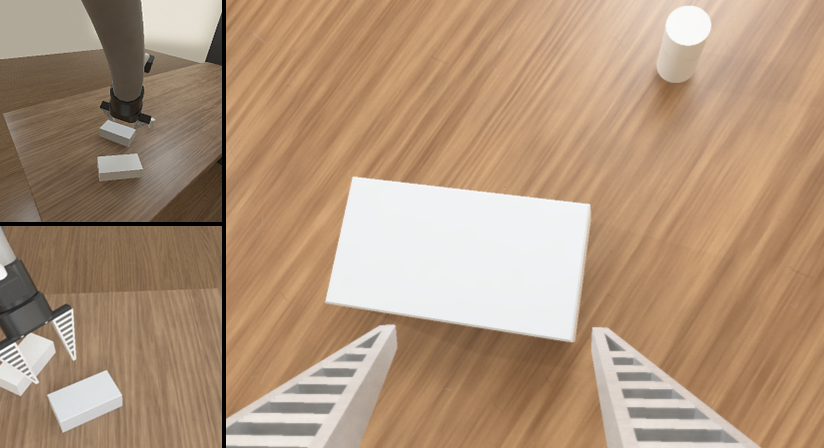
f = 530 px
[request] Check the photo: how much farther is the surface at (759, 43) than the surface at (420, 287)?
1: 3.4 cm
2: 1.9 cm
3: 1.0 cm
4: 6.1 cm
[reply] 1
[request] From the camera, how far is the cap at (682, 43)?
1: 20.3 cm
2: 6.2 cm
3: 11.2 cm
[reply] 1
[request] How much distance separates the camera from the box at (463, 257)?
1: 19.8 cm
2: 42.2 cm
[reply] 1
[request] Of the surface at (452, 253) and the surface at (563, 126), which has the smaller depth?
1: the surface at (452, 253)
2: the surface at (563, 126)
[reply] 1
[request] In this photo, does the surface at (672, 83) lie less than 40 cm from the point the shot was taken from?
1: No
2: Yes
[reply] 2
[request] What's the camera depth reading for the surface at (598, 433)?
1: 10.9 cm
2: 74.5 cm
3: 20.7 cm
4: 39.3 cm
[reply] 3
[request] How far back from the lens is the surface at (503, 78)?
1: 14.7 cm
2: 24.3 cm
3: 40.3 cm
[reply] 2
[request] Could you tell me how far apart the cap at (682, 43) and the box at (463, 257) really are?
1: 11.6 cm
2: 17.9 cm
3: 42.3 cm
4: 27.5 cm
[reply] 1
